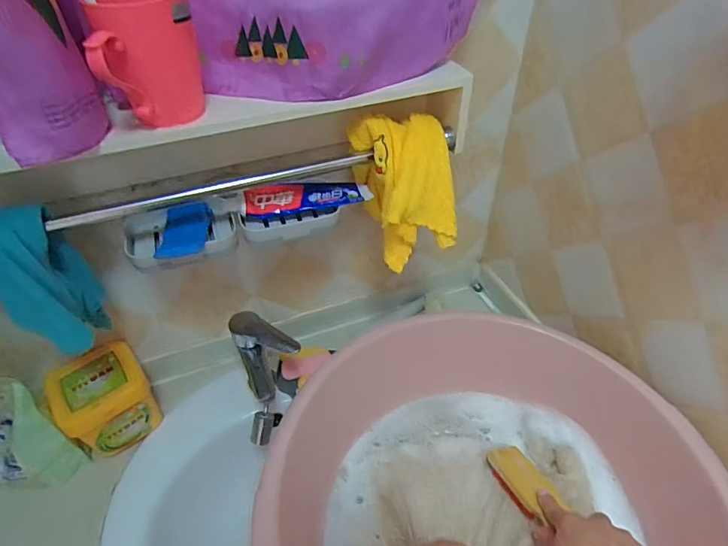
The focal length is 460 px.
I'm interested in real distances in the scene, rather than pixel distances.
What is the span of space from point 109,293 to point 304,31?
0.460 m

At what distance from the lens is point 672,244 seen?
0.506m

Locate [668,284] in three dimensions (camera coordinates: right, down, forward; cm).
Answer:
(34.9, 1.3, 52.3)

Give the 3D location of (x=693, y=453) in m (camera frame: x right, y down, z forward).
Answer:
(0.349, 0.191, 0.484)

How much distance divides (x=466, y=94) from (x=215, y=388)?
55.9 cm

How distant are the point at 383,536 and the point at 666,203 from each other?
1.647ft

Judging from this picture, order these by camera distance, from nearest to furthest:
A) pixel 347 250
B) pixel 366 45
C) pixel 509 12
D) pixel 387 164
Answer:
pixel 366 45
pixel 387 164
pixel 509 12
pixel 347 250

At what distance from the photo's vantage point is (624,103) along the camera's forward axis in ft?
1.690

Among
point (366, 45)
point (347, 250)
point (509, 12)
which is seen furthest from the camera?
point (347, 250)

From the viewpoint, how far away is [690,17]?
42.7 centimetres

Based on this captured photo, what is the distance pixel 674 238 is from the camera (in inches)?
19.74

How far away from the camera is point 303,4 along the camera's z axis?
1.373 ft

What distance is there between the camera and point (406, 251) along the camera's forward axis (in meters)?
0.587

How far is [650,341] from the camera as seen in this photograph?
0.568 m

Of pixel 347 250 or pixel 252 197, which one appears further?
pixel 347 250

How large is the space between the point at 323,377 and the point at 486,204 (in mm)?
464

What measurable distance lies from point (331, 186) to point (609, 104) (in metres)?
0.345

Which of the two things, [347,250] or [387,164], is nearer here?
[387,164]

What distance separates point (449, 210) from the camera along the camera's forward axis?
1.833 feet

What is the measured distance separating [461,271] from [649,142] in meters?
0.440

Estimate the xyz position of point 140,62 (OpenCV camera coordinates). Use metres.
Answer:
(-0.193, -0.181, 0.393)

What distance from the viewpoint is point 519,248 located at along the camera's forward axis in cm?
77.3

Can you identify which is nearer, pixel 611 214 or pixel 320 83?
pixel 320 83
